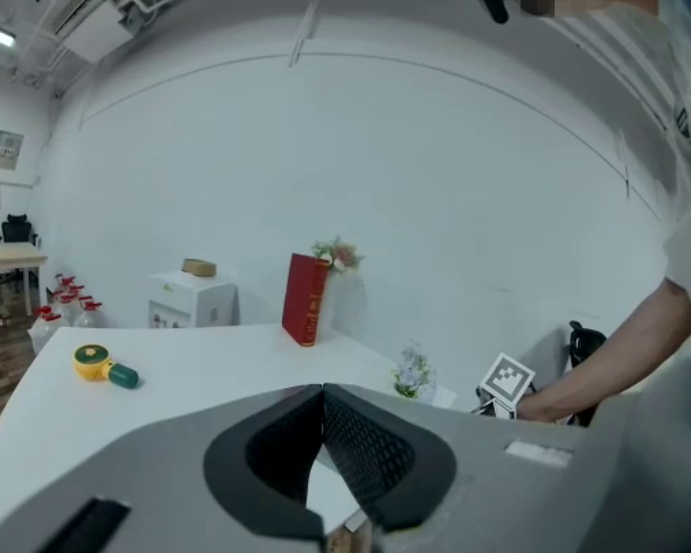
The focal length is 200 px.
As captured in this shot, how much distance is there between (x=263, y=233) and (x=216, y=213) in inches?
11.81

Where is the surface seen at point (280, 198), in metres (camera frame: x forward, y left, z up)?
(0.892, 0.299, 0.367)

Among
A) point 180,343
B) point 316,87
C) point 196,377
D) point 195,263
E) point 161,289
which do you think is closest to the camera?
point 196,377

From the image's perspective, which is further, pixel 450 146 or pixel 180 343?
pixel 450 146

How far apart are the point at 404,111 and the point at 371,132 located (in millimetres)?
212

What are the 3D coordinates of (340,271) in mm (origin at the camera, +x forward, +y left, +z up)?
(698, 18, 16)

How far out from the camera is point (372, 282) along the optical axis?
91.3 centimetres

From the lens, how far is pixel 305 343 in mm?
613

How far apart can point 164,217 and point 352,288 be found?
1.154 metres

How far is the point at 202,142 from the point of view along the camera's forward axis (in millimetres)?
876

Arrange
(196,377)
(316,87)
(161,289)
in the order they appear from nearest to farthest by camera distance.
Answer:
(196,377) → (161,289) → (316,87)

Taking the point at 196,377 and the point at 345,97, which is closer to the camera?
the point at 196,377

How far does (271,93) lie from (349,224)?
0.847m

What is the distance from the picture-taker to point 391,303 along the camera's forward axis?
91.9cm

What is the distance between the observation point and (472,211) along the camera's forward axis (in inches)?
34.22

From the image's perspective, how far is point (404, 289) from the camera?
2.989 feet

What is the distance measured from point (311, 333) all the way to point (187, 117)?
1454 millimetres

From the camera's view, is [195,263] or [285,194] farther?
[285,194]

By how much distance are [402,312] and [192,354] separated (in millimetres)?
813

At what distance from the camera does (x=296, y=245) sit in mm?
909

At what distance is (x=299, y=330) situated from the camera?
0.622m

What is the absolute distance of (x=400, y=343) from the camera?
935 millimetres

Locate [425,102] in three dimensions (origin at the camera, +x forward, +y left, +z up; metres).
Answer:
(0.827, -0.418, 0.860)
